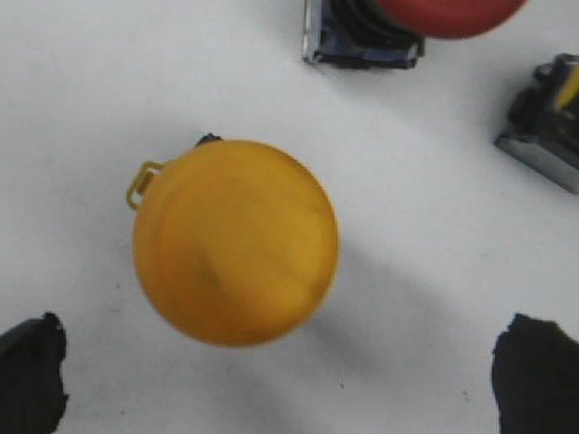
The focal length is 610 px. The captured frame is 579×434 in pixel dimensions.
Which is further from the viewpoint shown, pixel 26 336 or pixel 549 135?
pixel 549 135

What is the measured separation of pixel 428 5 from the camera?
4.52 inches

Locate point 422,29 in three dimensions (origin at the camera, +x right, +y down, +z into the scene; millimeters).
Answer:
(26, -36, 118)

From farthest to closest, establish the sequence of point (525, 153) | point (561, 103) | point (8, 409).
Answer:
point (525, 153), point (561, 103), point (8, 409)

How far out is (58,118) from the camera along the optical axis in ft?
0.577

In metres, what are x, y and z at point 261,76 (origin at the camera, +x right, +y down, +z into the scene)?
(-0.008, -0.043, 0.184)

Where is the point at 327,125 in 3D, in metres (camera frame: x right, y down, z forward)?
(0.012, -0.028, 0.188)

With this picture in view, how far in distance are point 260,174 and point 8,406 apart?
5.5 centimetres

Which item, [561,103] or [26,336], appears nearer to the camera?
[26,336]

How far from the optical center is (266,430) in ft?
0.628

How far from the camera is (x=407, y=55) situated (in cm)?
16.8

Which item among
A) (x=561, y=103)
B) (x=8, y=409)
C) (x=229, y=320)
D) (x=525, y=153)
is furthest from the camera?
(x=525, y=153)

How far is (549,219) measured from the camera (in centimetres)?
20.1

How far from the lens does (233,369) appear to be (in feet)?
0.620

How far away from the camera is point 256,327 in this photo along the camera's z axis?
0.113m

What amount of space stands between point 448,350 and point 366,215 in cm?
5.2

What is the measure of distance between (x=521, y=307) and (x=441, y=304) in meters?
0.028

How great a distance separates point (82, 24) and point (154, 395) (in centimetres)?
11.2

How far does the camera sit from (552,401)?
0.097 m

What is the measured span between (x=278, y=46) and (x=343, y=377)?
0.346ft

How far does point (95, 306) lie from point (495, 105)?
0.140m

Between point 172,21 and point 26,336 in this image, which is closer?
point 26,336

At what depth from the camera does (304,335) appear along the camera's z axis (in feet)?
0.628
